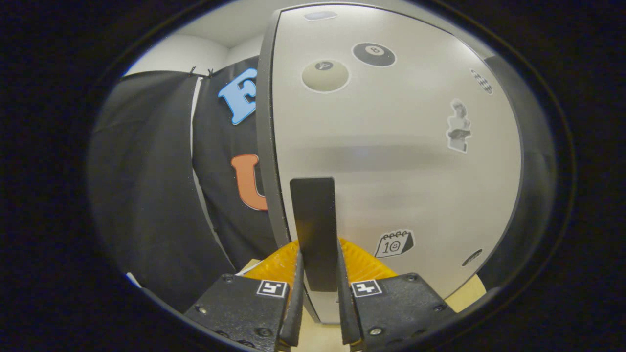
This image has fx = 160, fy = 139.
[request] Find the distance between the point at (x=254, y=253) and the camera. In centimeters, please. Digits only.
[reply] 82.2
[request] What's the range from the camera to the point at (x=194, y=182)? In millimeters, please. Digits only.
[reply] 759
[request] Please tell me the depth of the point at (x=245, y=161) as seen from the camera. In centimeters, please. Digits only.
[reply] 74.1
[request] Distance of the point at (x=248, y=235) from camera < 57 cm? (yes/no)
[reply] no
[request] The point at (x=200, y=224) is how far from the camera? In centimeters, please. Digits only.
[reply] 75.1
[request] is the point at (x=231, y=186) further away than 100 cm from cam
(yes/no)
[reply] no
